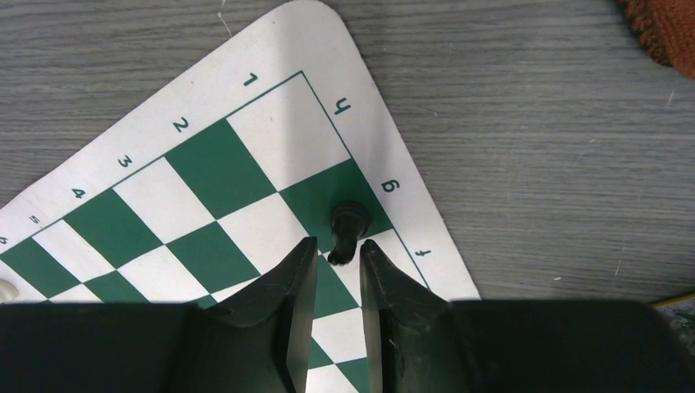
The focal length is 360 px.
1. How far is the black pawn displaced sideways from the gripper fingers? In centimetres, please.
0.6 centimetres to the right
2. Is the tool tip left of the board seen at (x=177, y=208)? Write 1 for yes and 0 for no.
0
3. fingertips to the board, forward component along the tool axis only? In centimetres, please.
Around 2.3 centimetres
4. How far must the end effector move forward until its tips are level with the black pawn? In centimetres, please.
Around 0.6 centimetres
